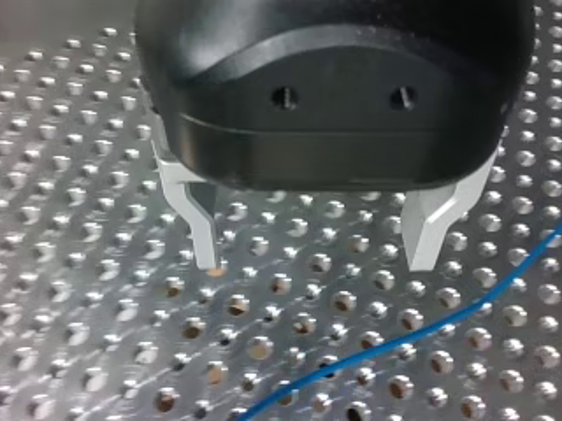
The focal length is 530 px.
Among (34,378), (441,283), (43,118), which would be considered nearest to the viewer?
(34,378)

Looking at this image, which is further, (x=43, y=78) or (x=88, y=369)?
(x=43, y=78)

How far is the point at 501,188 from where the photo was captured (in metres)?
0.26

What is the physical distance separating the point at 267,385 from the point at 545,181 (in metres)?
0.17

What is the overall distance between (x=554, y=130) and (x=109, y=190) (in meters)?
0.22

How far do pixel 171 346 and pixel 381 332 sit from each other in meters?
0.09

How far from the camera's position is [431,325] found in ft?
0.72

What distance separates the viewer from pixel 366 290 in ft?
0.74

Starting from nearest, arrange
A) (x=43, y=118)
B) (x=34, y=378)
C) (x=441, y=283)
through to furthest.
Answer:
1. (x=34, y=378)
2. (x=441, y=283)
3. (x=43, y=118)

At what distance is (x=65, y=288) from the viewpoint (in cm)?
21.6

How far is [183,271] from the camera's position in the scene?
0.734 feet

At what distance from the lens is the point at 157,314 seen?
21.3 cm

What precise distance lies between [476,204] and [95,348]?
17.9 cm

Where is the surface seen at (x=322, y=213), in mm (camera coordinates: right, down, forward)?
(19, 1, 243)

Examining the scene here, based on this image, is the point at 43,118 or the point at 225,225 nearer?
the point at 225,225

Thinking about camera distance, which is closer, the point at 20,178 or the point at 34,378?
the point at 34,378

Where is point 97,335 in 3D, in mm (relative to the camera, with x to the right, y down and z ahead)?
(-72, 49, 207)

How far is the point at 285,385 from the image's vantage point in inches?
7.99

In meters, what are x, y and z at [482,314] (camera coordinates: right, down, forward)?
(0.084, 0.044, 0.224)

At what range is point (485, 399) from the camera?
0.678 ft

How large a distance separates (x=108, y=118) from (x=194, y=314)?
0.11m

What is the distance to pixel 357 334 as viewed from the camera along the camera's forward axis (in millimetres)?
216

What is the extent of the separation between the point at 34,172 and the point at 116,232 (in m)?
0.05
